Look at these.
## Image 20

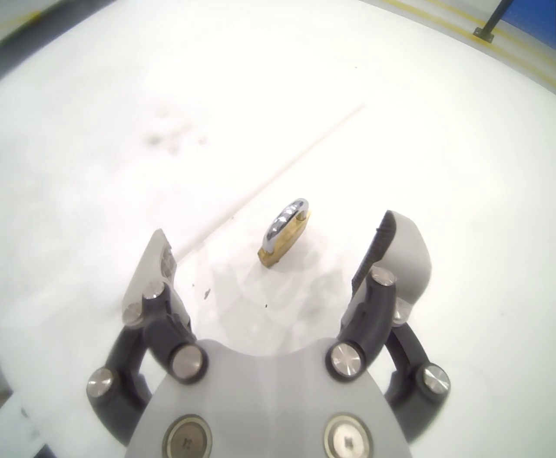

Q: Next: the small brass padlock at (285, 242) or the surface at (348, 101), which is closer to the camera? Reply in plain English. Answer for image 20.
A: The nearer one is the small brass padlock at (285, 242).
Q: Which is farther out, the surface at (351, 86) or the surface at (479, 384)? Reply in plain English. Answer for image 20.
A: The surface at (351, 86), I'd say.
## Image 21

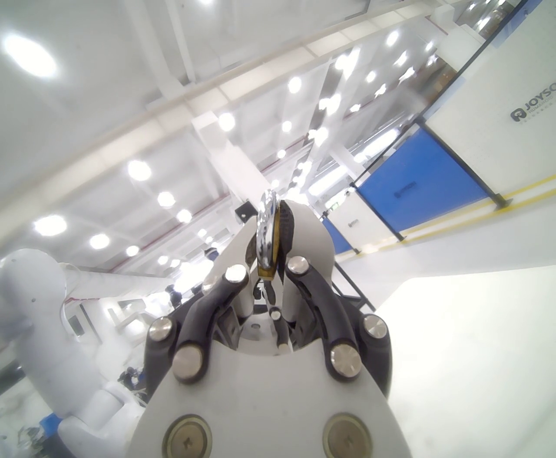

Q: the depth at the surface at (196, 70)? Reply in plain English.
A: 252.7 centimeters from the camera.
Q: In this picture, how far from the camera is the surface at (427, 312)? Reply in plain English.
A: The camera is 43.9 centimeters from the surface at (427, 312).
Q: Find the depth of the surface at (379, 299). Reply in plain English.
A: The depth is 209.9 centimeters.
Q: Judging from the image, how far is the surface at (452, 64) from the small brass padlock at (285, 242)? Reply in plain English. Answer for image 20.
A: It comes to 31.5 centimeters.
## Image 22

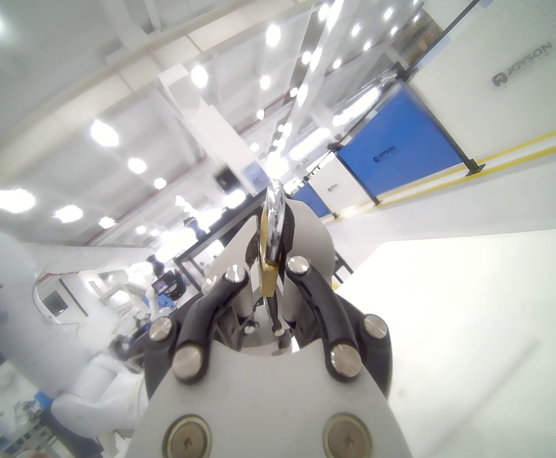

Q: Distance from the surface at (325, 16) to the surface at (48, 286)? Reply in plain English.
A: Around 756.1 centimeters.
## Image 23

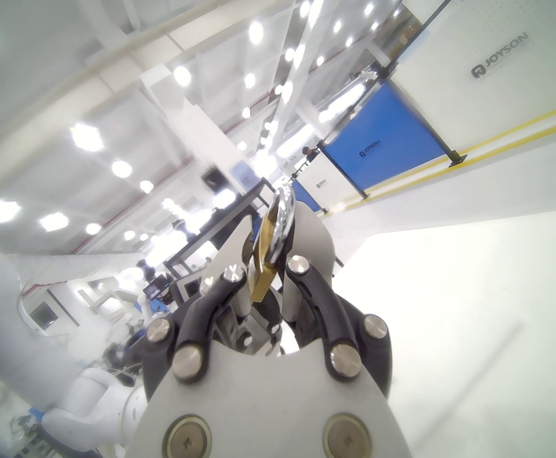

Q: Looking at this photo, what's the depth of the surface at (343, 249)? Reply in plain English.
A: The camera is 253.3 centimeters from the surface at (343, 249).
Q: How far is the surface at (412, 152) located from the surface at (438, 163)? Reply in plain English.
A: roughly 29.1 centimeters
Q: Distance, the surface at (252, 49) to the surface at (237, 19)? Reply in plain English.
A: Roughly 88.0 centimeters.
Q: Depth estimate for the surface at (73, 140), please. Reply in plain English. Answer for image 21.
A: Close to 229.6 centimeters.
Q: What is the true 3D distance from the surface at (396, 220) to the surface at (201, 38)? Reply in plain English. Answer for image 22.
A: Around 301.1 centimeters, point to point.
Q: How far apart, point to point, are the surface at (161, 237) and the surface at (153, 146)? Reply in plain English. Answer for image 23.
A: Around 304.9 centimeters, point to point.
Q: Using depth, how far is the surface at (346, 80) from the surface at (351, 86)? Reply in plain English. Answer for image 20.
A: 1.2 centimeters or so.
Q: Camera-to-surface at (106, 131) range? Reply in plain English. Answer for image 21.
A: I'd say 247.4 centimeters.
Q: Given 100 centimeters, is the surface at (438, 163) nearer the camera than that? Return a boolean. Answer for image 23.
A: false
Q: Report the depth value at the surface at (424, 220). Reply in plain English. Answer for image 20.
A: Its depth is about 17.2 centimeters.
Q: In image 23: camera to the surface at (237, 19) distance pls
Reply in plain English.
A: I'd estimate 231.3 centimeters.
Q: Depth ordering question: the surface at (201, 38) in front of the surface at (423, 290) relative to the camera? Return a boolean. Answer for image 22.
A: false
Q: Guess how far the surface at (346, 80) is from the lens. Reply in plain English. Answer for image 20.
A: The camera is 23.3 centimeters from the surface at (346, 80).
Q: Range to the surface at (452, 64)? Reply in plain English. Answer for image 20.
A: The camera is 23.6 centimeters from the surface at (452, 64).
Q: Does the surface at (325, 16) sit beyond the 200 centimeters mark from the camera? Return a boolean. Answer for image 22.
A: true
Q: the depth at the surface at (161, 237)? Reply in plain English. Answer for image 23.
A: I'd estimate 585.9 centimeters.
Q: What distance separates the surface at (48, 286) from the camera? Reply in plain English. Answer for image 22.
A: It's about 424.1 centimeters away.
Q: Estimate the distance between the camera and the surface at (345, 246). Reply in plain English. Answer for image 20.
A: 16.5 centimeters or so.
